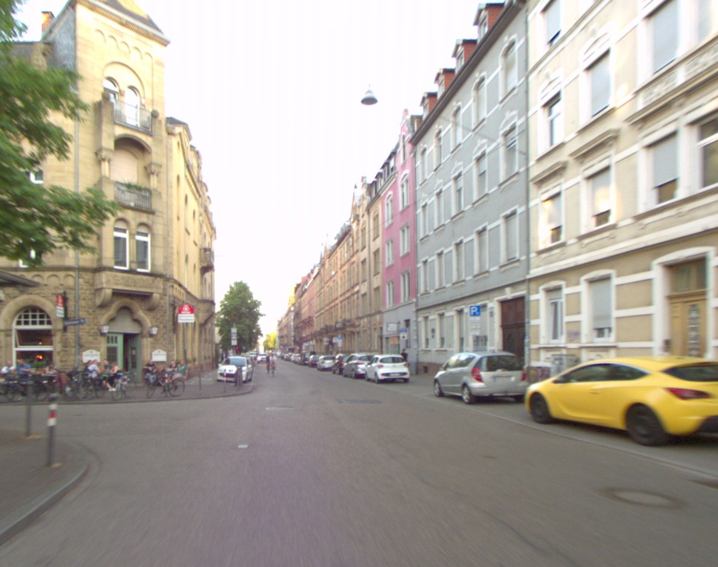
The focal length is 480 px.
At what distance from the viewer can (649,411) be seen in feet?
28.3

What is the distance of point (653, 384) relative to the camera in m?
8.87

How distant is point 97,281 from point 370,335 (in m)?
30.4

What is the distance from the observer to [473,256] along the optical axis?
26.1 metres

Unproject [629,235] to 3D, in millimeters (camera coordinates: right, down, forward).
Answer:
(7506, -1225, 16188)

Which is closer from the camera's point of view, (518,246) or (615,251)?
(615,251)

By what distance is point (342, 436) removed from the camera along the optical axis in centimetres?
909

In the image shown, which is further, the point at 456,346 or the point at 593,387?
the point at 456,346

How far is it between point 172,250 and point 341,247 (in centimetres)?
4152

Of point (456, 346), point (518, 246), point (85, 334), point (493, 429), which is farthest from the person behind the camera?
point (456, 346)

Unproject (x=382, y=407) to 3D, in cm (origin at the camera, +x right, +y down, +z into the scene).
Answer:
(59, 361, 1404)

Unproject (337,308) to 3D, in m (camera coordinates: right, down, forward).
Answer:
(-3.53, 3.47, 67.49)

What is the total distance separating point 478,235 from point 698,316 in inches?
475

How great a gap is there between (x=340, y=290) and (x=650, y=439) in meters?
57.3

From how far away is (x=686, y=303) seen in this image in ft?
47.1

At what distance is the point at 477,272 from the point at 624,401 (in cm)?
1659

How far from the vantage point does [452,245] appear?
28.6 meters

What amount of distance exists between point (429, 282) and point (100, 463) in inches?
1047

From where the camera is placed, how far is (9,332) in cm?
1823

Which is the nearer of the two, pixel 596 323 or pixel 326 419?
pixel 326 419

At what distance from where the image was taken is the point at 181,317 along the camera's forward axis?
76.4ft

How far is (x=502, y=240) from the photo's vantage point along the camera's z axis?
23.3m

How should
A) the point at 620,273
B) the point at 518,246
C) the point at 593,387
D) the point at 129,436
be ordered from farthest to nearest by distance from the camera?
the point at 518,246, the point at 620,273, the point at 593,387, the point at 129,436
